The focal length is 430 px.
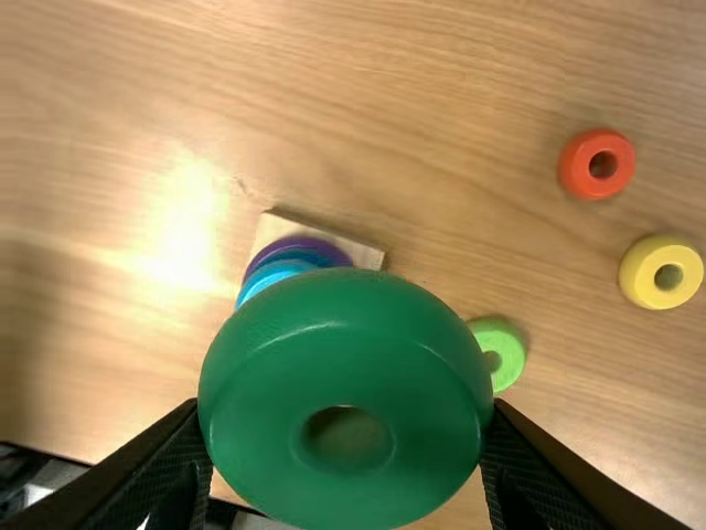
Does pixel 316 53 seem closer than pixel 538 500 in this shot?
No

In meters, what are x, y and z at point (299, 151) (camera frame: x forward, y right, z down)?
(0.282, -0.031, -0.076)

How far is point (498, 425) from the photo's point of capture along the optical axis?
0.282ft

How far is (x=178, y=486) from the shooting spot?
81 mm

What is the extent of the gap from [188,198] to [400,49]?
169 mm

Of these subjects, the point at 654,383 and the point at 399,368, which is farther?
the point at 654,383

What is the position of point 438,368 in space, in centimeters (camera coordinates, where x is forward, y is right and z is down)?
(7.6, 1.6, 1.8)

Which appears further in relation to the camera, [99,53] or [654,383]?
[654,383]

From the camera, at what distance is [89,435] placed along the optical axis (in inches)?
13.50

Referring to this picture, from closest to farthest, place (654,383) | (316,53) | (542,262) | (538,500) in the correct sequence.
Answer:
(538,500) → (316,53) → (542,262) → (654,383)

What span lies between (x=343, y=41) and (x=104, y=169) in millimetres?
181

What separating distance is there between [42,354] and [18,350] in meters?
0.019

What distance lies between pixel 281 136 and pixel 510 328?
0.661 feet

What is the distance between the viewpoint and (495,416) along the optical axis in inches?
3.45

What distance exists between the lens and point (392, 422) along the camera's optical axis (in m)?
0.079

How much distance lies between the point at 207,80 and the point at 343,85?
0.087m

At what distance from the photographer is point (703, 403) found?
318mm

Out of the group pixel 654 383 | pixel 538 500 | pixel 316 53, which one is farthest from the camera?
pixel 654 383

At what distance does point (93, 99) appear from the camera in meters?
0.278

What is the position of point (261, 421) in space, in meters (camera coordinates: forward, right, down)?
(0.079, -0.015, 0.028)

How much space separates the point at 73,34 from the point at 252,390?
300 millimetres

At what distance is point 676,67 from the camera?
0.261 meters

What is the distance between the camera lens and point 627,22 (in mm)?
255
